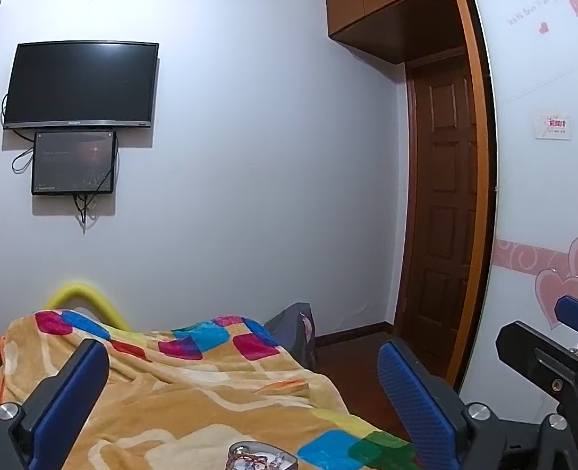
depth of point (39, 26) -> 1.0 m
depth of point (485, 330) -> 1.1 m
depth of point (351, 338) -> 2.2 m
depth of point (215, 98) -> 1.5 m
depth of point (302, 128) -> 1.8 m
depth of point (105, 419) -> 0.4 m
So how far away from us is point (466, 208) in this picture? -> 1.8 m
